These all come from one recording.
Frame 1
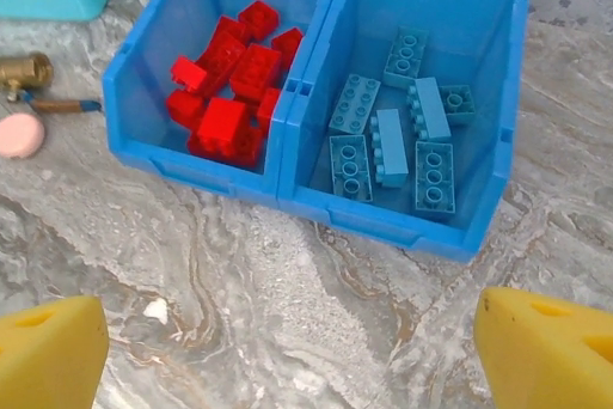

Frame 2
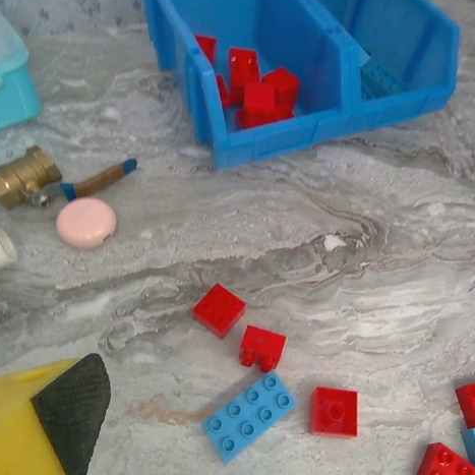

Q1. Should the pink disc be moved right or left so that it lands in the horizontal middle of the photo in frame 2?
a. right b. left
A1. a

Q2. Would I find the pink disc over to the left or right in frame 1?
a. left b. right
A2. a

